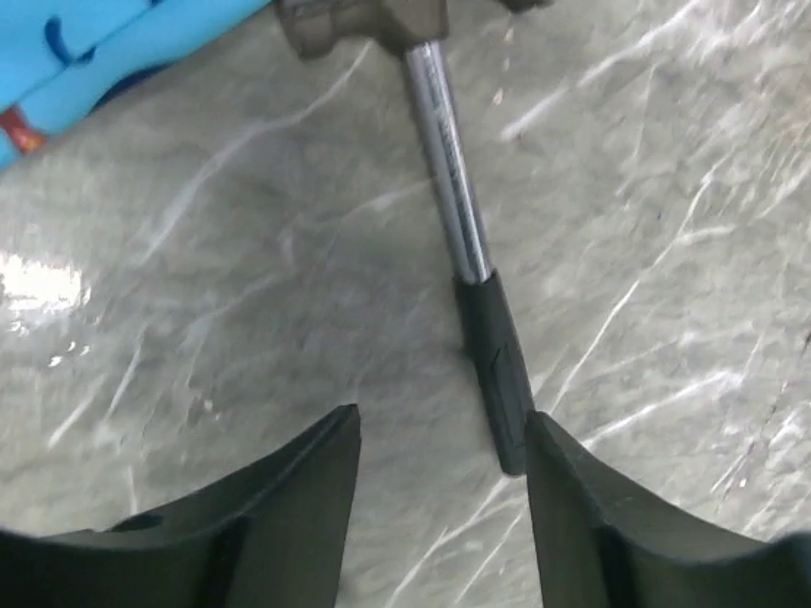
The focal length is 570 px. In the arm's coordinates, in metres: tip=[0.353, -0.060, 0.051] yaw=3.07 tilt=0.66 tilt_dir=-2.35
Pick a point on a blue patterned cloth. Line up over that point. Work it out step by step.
Blue patterned cloth: pixel (73, 54)
Spot straight below the gripper: (391, 365)
Error right in the picture ≈ -0.066 m
Error up in the picture ≈ 0.084 m
Picture right, in the arm's axes = (cos(yaw), sin(yaw)) = (cos(3.07), sin(3.07)) = (-0.997, 0.072)
Picture up, in the arm's axes = (-sin(yaw), cos(yaw)) = (-0.072, -0.997)
Move = error right × picture right + error up × picture up = -0.066 × (-0.997, 0.072) + 0.084 × (-0.072, -0.997) = (0.060, -0.089) m
Goal = tip + move = (0.353, -0.060) + (0.060, -0.089) = (0.413, -0.149) m
Length of the move = √(0.060² + (-0.089)²) = 0.107 m
Already lined up (within 0.02 m)? 0.107 ≥ 0.02, so no
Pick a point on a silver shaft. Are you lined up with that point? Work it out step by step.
Silver shaft: pixel (426, 66)
Spot straight below the gripper: (391, 365)
Error right in the picture ≈ 0.008 m
Error up in the picture ≈ 0.086 m
Picture right, in the arm's axes = (cos(yaw), sin(yaw)) = (cos(3.07), sin(3.07)) = (-0.997, 0.072)
Picture up, in the arm's axes = (-sin(yaw), cos(yaw)) = (-0.072, -0.997)
Move = error right × picture right + error up × picture up = 0.008 × (-0.997, 0.072) + 0.086 × (-0.072, -0.997) = (-0.014, -0.085) m
Goal = tip + move = (0.353, -0.060) + (-0.014, -0.085) = (0.339, -0.145) m
Length of the move = √((-0.014)² + (-0.085)²) = 0.086 m
Lined up (within 0.02 m)? 0.086 ≥ 0.02, so no
